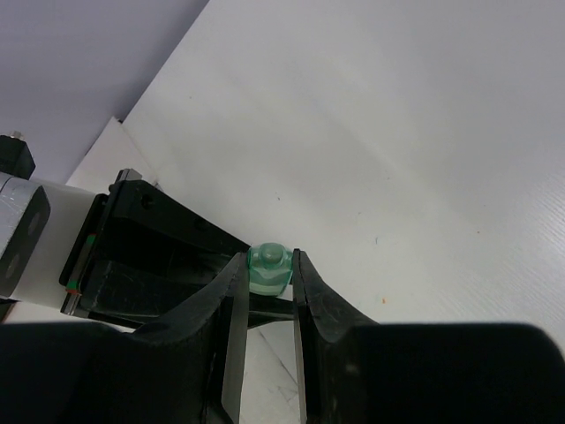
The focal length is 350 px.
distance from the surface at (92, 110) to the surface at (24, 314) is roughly 39.4cm
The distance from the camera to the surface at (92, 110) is 60.1cm.
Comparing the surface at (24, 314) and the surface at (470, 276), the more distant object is the surface at (24, 314).
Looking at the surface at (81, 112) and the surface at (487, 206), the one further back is the surface at (81, 112).
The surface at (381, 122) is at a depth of 39.3cm.
